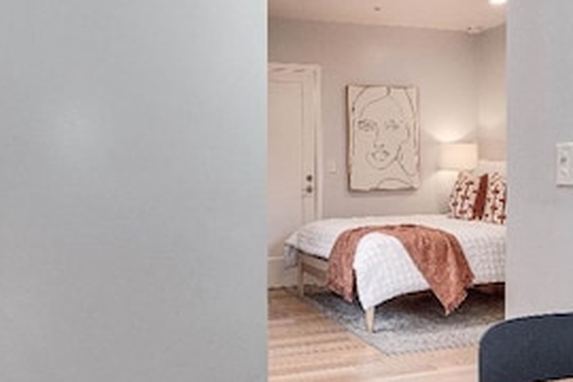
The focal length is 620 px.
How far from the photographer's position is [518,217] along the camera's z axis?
6.80 feet

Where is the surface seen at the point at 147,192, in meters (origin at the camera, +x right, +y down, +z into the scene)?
(-0.36, 0.00, 1.72)

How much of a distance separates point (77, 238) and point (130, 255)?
5.5 inches

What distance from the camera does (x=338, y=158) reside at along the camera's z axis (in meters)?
6.10

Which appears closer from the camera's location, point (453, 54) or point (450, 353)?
point (450, 353)

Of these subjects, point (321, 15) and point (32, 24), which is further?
point (321, 15)

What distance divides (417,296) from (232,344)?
369cm

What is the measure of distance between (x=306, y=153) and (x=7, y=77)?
4484mm

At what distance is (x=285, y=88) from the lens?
592 centimetres

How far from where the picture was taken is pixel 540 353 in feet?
4.22

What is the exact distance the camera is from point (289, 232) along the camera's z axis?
237 inches

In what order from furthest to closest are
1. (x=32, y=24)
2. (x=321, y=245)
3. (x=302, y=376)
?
(x=321, y=245)
(x=302, y=376)
(x=32, y=24)

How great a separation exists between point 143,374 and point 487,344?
94 centimetres

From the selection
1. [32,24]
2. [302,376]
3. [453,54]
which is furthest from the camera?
[453,54]

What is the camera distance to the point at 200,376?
5.79 feet

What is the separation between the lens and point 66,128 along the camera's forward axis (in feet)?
5.47

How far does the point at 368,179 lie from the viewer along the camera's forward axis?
6146 millimetres

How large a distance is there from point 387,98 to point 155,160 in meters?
4.73

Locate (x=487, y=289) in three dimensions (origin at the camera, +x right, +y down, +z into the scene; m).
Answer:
(1.69, 0.82, 5.03)

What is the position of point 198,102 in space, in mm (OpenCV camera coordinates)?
(-233, -245, 1736)

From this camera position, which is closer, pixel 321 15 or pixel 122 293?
pixel 122 293

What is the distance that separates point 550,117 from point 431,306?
3.25 meters

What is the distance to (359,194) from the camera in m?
6.18
